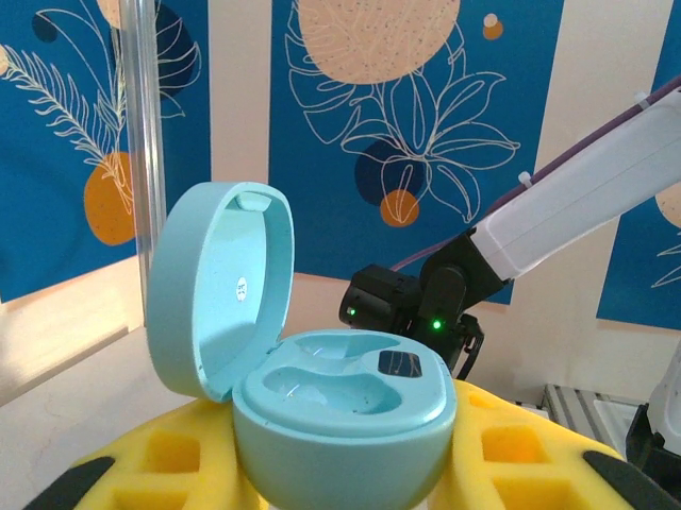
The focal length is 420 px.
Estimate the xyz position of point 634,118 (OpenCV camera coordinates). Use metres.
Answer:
(0.203, -0.093, 0.286)

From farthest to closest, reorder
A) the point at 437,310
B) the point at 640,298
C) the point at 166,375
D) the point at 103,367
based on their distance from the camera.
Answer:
the point at 103,367, the point at 640,298, the point at 437,310, the point at 166,375

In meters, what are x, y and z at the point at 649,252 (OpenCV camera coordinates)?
(0.436, -0.001, 0.587)

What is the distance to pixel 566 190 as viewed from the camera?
0.313 metres

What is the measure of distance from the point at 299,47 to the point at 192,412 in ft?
2.212

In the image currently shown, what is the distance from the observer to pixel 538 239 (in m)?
0.329

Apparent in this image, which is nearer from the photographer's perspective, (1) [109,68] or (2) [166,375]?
(2) [166,375]

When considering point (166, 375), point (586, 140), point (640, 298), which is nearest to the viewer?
point (166, 375)

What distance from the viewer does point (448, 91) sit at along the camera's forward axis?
0.608m

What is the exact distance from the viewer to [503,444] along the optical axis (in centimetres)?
7.2

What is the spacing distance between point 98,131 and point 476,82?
0.589 metres

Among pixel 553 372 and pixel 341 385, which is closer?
pixel 341 385

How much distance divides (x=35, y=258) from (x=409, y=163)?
56.2 centimetres

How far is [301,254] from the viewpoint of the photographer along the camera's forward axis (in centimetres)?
73.9

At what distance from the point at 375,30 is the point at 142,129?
1.404 ft

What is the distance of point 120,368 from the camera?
0.646 m

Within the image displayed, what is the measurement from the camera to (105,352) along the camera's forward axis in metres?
0.686

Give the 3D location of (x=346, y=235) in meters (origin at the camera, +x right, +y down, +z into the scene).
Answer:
(0.008, -0.029, 0.704)

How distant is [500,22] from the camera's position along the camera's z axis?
571 mm

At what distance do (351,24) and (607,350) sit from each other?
62.8 cm

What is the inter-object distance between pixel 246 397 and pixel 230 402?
0.012 metres

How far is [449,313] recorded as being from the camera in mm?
361

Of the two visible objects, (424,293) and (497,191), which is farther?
(497,191)
